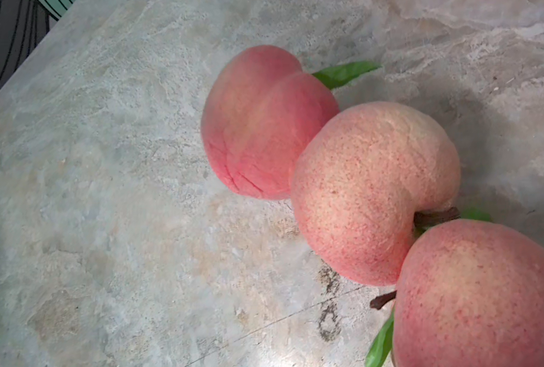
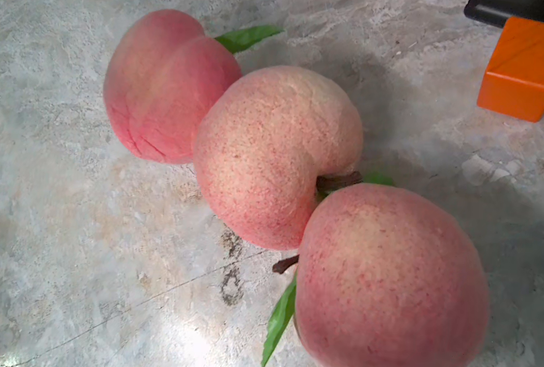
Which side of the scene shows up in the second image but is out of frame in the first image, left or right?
right
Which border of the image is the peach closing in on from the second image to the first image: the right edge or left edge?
right edge
